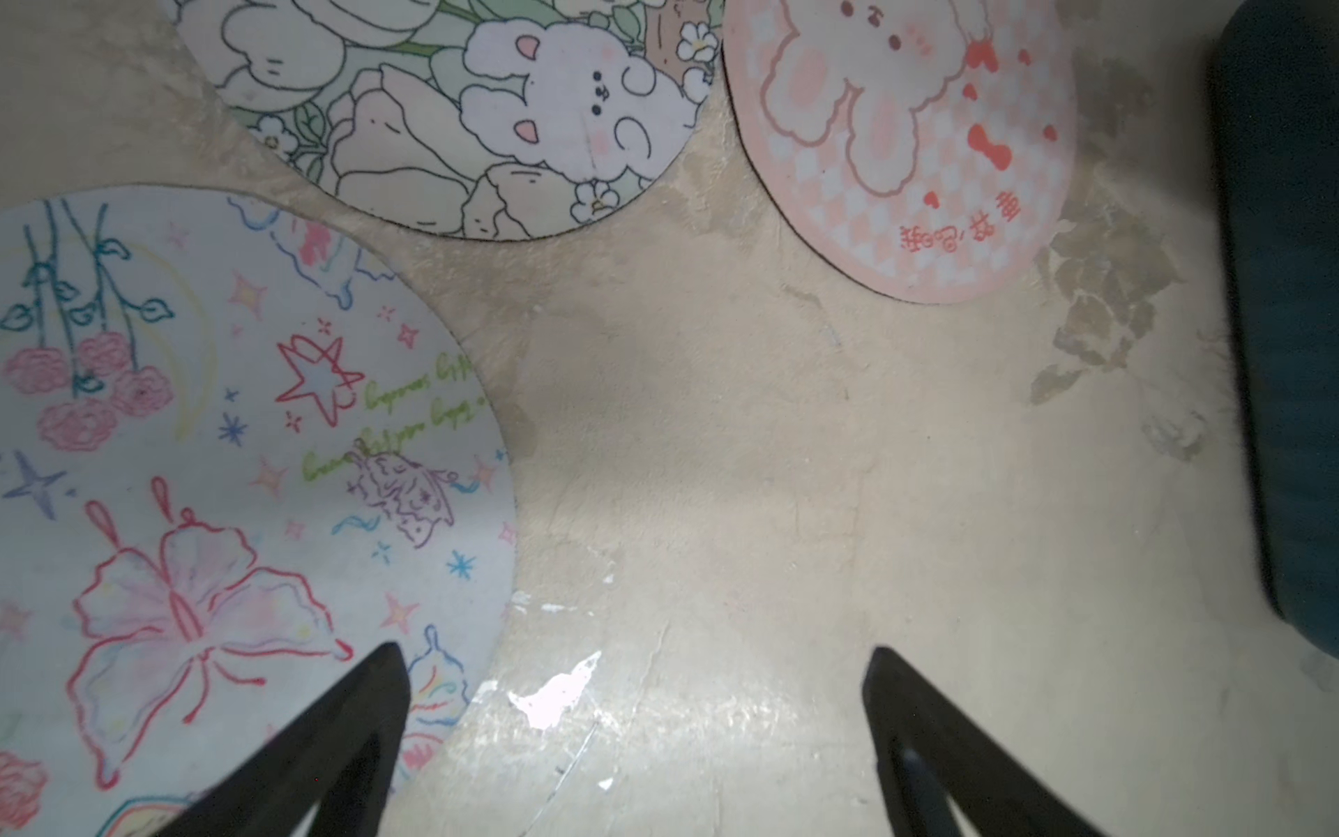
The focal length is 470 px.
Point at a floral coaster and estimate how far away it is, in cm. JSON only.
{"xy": [490, 120], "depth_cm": 14.9}
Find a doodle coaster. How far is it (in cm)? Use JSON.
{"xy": [904, 106], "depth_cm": 19.0}
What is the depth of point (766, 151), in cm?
17.5
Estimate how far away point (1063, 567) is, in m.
0.211
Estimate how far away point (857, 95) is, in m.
0.185
